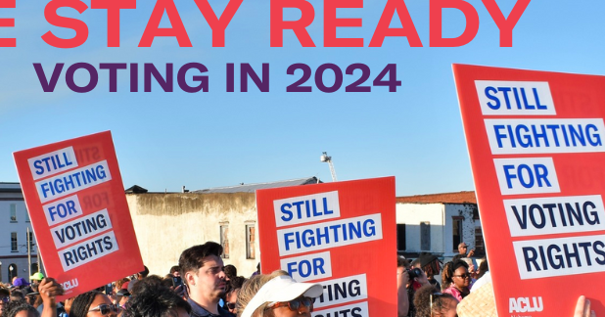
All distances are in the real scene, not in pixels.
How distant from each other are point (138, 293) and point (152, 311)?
225 mm

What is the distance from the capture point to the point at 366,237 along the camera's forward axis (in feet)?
16.8

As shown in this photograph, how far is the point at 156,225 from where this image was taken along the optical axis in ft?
136

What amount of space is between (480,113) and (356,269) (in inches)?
53.2

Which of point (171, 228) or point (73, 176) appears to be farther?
point (171, 228)

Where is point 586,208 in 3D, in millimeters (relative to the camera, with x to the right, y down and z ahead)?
(1372, 249, 4209)

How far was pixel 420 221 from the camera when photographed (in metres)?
40.4

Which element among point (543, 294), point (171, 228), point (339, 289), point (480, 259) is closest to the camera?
point (543, 294)

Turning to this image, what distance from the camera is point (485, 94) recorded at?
4.20m

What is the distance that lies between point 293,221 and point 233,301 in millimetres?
2757

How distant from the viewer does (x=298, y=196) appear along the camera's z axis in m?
5.22

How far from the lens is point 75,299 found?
17.9 ft

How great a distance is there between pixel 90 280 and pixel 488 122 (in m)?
3.94

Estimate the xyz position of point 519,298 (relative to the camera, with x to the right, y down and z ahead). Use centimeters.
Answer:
(97, 63, 384)

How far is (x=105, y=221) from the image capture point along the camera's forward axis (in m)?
7.04

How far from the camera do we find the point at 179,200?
40709mm

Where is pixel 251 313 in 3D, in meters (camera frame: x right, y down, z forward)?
(-0.22, 0.67, 3.62)

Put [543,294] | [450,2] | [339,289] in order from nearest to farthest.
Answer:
[543,294] < [339,289] < [450,2]

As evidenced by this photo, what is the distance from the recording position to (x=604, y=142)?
4.36m

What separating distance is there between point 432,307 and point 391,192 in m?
0.74

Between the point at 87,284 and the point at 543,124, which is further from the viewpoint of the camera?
the point at 87,284

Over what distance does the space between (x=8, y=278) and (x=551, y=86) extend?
78.6 metres

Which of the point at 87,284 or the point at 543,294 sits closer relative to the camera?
the point at 543,294
